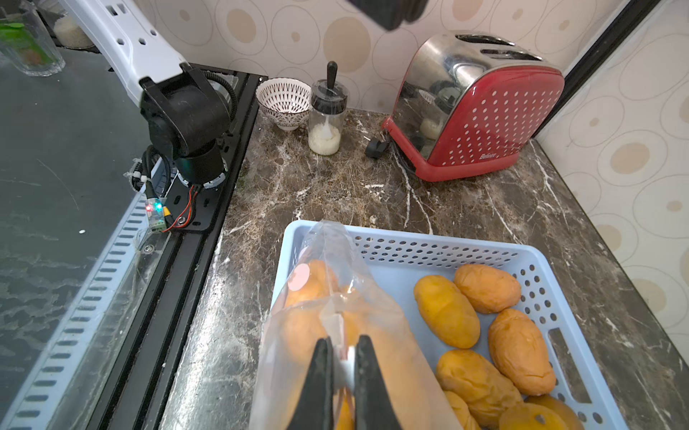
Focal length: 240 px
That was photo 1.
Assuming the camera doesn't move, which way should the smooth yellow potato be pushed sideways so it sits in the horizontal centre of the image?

Left

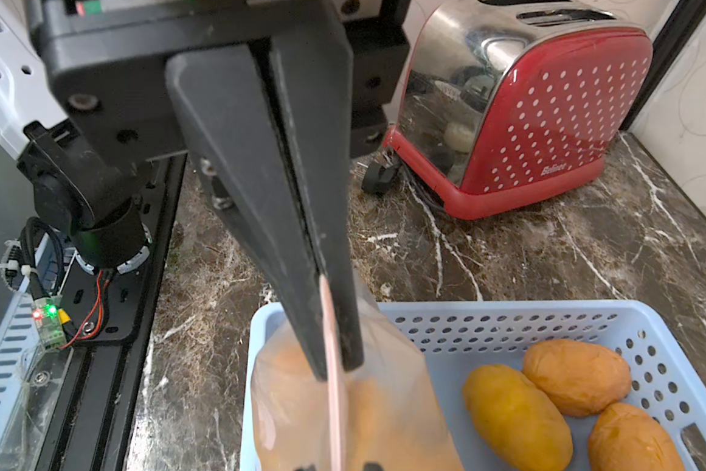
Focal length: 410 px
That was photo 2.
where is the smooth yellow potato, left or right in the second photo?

Right

